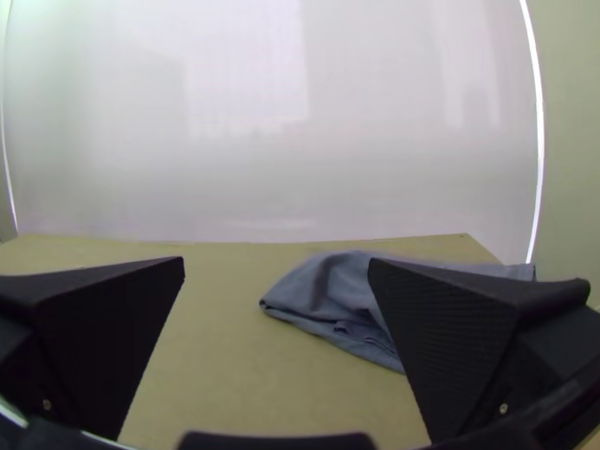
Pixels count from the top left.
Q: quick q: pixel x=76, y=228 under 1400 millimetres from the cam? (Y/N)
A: Y
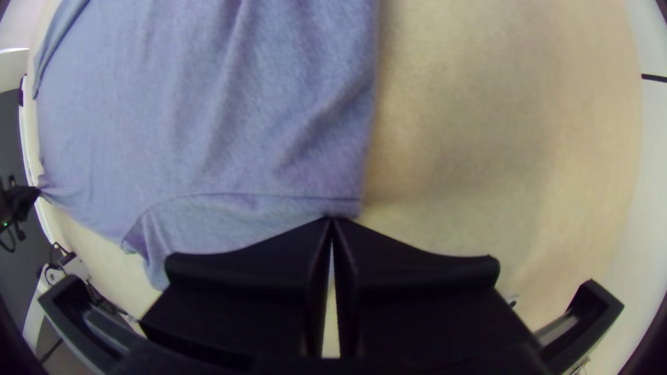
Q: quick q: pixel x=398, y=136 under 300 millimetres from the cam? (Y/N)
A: Y
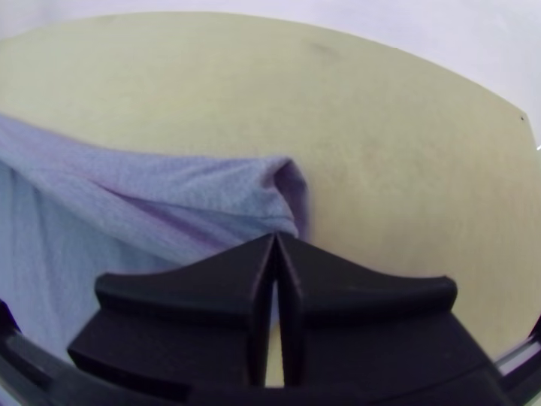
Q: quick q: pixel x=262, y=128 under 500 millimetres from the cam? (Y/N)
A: Y
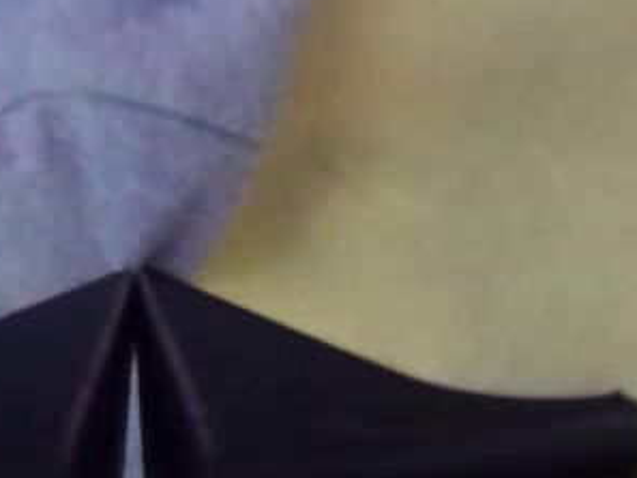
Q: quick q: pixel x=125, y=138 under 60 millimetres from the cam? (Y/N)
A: N
